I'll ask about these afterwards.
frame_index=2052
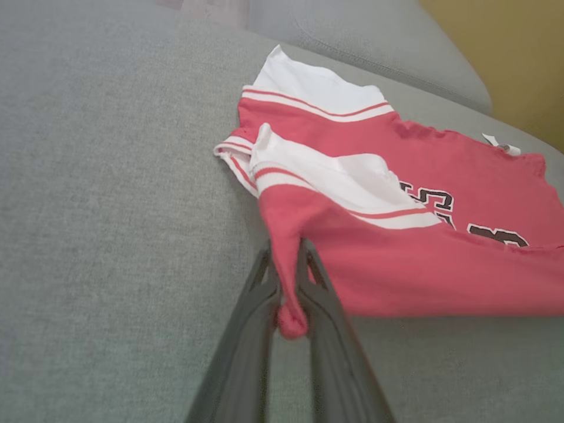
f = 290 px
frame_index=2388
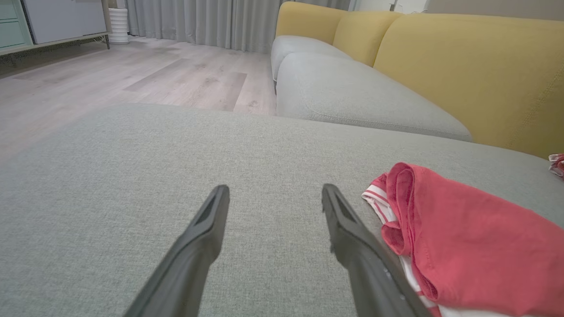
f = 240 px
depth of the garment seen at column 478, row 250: 205 millimeters
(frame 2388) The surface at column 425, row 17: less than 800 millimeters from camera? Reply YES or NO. NO
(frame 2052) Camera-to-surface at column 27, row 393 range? 117 millimeters
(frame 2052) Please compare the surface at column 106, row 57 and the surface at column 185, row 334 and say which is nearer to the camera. the surface at column 185, row 334
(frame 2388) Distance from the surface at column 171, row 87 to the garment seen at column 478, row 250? 1841 millimeters
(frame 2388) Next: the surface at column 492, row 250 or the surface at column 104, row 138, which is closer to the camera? the surface at column 492, row 250
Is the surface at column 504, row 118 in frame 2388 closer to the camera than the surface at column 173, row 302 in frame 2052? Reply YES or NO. NO
